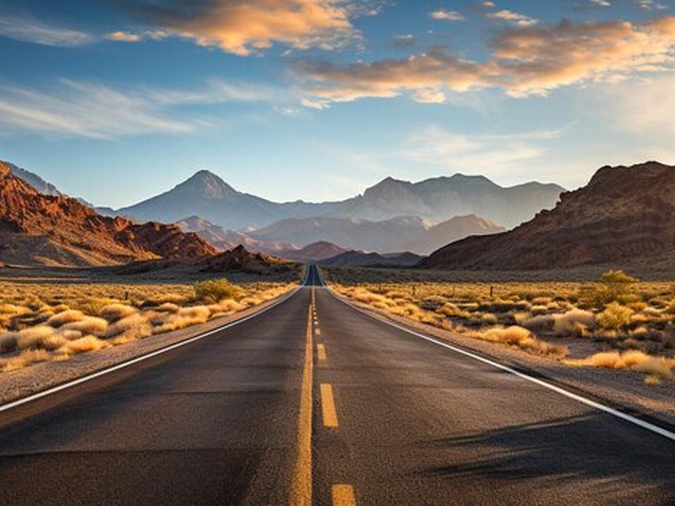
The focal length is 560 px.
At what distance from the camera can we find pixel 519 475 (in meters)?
5.19

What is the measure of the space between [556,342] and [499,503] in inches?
686

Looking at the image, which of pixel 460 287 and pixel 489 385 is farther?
pixel 460 287

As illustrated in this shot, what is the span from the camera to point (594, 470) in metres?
5.41

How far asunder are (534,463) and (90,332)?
59.9 ft

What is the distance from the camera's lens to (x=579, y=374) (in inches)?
450

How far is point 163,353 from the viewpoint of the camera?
1335cm

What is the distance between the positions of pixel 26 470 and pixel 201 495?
1.82 m

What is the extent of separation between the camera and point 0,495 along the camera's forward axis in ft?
14.5

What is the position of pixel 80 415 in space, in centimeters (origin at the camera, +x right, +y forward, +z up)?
(-333, 712, -211)

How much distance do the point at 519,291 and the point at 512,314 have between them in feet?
61.2

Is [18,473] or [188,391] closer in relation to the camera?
[18,473]

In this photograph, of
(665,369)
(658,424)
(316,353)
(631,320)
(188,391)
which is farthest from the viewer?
(631,320)

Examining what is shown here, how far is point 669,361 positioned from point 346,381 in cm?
870

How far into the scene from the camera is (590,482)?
16.7 feet

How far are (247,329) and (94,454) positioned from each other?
1487 cm

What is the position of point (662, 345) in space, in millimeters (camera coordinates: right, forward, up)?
(10295, 18462, -2938)

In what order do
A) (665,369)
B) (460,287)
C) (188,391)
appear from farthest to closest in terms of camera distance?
(460,287) → (665,369) → (188,391)

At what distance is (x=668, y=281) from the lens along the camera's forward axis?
6756 cm

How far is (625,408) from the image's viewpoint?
26.6 feet

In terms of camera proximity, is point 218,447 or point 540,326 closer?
point 218,447

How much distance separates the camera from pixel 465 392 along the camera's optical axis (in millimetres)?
9115

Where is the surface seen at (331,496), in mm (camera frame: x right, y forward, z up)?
(-55, 4503, -1950)
